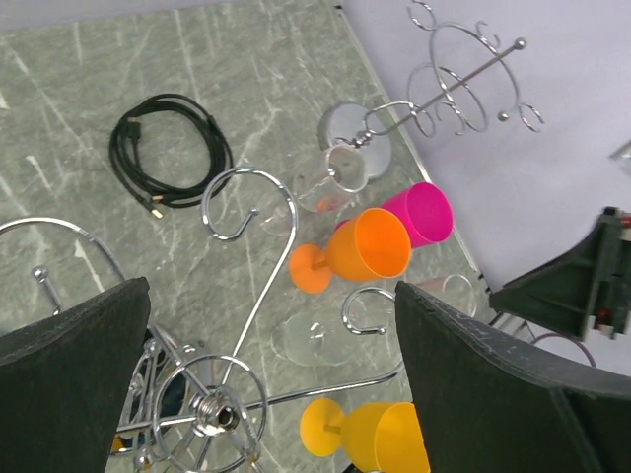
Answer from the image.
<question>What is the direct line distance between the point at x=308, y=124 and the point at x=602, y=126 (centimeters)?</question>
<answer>About 43.8 cm, straight-line.</answer>
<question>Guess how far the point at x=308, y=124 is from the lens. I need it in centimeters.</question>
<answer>It's about 70.9 cm away.</answer>
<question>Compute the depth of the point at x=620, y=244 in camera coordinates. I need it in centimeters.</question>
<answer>Somewhere near 33.5 cm.</answer>
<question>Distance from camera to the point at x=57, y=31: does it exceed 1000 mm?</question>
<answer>No</answer>
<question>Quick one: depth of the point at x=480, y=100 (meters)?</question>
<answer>The depth is 0.757 m.</answer>
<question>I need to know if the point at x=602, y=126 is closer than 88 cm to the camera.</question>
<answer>Yes</answer>
